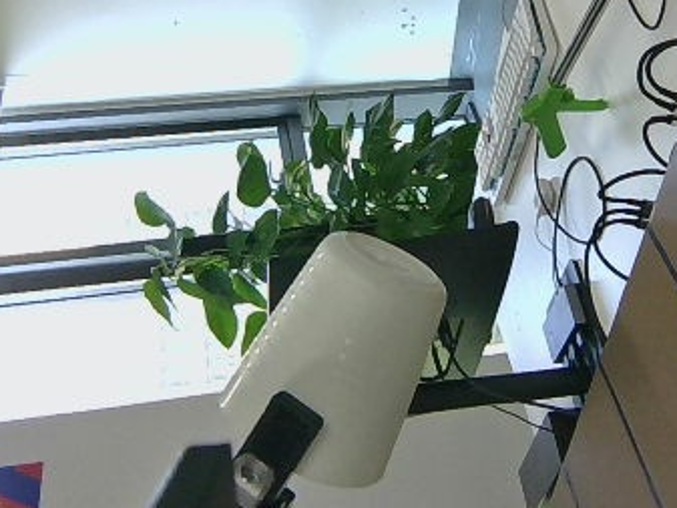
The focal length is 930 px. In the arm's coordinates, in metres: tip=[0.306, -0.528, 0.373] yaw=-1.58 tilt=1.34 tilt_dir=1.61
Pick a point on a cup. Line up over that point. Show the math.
Cup: pixel (344, 356)
Going straight down, the gripper lands: right of the picture
Gap right in the picture ≈ -0.196 m
Gap up in the picture ≈ -0.061 m
Picture right, in the arm's axes = (cos(yaw), sin(yaw)) = (cos(-1.58), sin(-1.58)) = (-0.009, -1.000)
Picture up, in the arm's axes = (-sin(yaw), cos(yaw)) = (1.000, -0.009)
Move = gap right * picture right + gap up * picture up = -0.196 * (-0.009, -1.000) + (-0.061) * (1.000, -0.009) = (-0.059, 0.197) m
New position = tip + move = (0.306, -0.528) + (-0.059, 0.197) = (0.247, -0.331) m
Distance to move = sqrt((-0.059)^2 + 0.197^2) = 0.206 m
Lined up before the move (within 0.02 m)? 0.206 >= 0.02, so no
